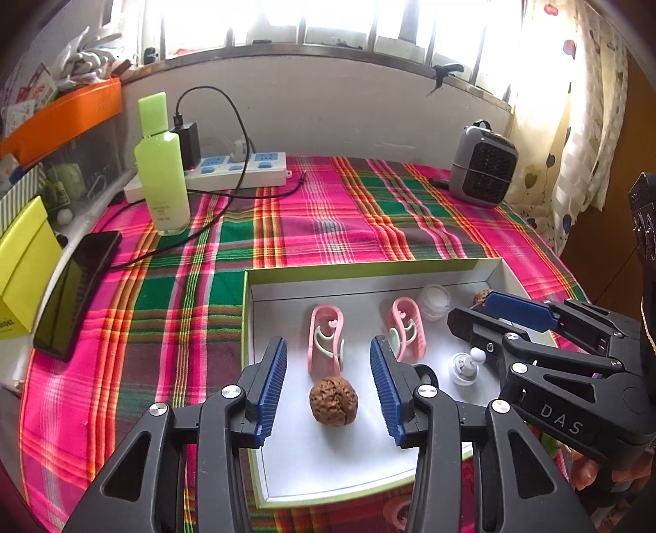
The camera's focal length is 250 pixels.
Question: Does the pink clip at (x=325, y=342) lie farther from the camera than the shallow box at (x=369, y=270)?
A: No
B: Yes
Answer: A

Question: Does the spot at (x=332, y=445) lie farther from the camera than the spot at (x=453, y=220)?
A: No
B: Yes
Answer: A

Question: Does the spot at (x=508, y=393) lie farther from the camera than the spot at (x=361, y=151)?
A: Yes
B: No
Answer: B

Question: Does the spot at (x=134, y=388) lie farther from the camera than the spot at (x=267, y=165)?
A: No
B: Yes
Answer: A

